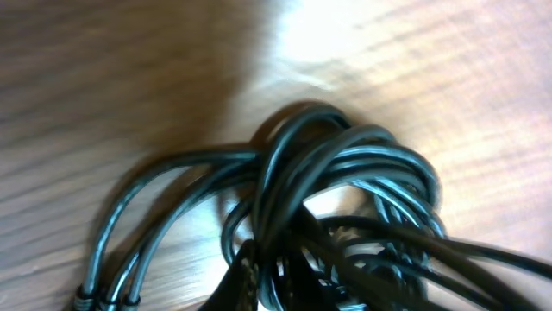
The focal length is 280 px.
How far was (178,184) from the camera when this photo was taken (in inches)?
3.86

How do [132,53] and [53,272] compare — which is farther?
[53,272]

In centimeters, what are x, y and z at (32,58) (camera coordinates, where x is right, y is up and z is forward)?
(-6.2, 2.5, 7.0)

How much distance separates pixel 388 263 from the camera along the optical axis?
11.8 cm

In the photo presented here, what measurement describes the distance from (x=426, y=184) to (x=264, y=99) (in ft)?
0.236

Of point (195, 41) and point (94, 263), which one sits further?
point (94, 263)

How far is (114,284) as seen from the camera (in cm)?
10.5

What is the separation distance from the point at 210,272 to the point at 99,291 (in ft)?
0.144

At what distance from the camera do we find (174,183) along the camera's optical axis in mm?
97

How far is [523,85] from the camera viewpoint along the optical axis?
0.380 ft

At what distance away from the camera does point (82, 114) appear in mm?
79

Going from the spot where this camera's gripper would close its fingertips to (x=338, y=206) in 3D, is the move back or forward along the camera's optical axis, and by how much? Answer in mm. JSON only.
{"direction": "forward", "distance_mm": 26}

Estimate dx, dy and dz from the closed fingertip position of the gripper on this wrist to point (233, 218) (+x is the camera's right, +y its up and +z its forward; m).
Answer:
(-0.016, 0.010, 0.011)

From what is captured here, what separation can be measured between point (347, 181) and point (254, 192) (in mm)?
32

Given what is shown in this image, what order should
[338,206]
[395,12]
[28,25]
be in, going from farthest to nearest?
[338,206] > [395,12] > [28,25]

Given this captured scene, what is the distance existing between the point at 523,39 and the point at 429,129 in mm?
45

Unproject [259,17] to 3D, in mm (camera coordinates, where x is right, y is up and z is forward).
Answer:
(-5, 39, 78)

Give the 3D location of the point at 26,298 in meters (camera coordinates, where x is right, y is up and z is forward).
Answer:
(-0.096, -0.054, 0.106)

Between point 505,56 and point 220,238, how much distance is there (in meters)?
0.132

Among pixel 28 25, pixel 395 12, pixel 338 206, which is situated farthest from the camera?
pixel 338 206

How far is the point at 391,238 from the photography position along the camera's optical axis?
11.3 cm

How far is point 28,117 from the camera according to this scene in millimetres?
76

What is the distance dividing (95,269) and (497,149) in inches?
7.10

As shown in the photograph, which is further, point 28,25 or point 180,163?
point 180,163

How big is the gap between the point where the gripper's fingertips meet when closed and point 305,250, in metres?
0.012

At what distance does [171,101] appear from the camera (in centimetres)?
8.4

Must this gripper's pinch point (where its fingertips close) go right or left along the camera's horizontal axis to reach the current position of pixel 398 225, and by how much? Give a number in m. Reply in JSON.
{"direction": "right", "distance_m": 0.051}
